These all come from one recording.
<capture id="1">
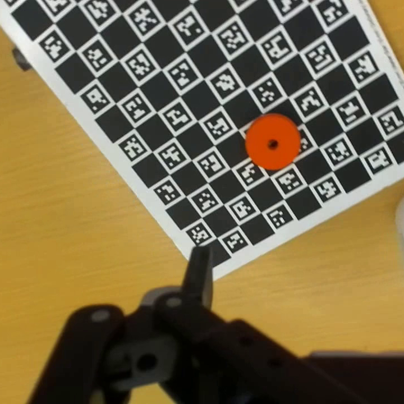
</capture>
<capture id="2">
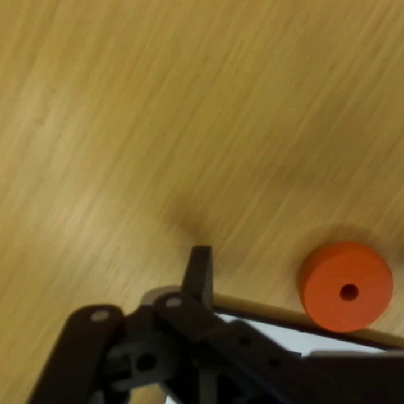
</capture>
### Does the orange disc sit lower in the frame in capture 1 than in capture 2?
no

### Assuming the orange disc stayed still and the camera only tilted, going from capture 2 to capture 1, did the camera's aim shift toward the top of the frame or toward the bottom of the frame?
toward the bottom of the frame

